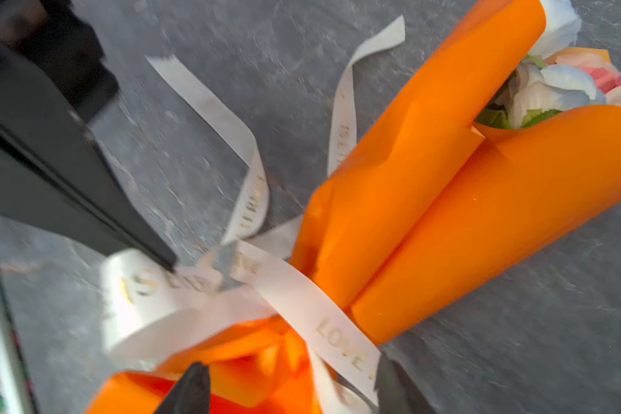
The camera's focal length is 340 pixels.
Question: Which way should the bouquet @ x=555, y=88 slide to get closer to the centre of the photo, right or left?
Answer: left

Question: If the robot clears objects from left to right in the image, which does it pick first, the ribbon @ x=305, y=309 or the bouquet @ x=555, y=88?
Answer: the ribbon

